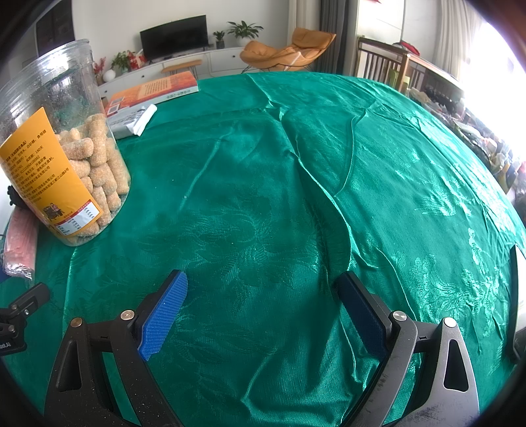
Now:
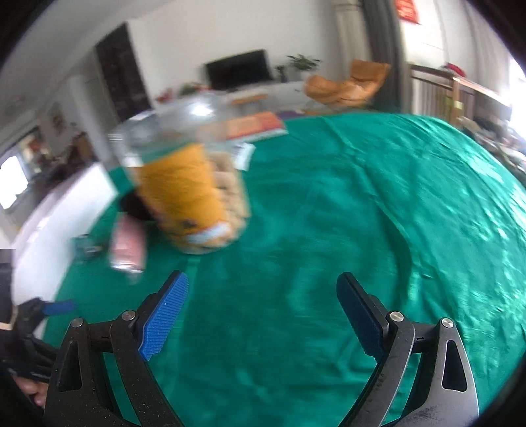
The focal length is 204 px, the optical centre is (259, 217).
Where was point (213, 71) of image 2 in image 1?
[146, 38]
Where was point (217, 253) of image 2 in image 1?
[93, 242]
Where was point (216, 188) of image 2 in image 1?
[76, 162]
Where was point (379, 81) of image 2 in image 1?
[322, 49]
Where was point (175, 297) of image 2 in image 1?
on the gripper
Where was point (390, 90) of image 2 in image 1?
[334, 60]
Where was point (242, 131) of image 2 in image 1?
[151, 93]
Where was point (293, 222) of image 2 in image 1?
[179, 193]
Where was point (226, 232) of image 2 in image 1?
[98, 215]
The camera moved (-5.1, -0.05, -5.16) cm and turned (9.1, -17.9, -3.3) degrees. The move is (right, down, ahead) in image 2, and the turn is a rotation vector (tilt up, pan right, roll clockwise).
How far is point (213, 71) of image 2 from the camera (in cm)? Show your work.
Same point in image 1: (146, 38)
Lens distortion: too large to triangulate
Depth by eye ≈ 222.5 cm
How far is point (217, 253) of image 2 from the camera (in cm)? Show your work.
Same point in image 1: (93, 242)
Lens distortion: too large to triangulate
Depth by eye ≈ 21.6 cm
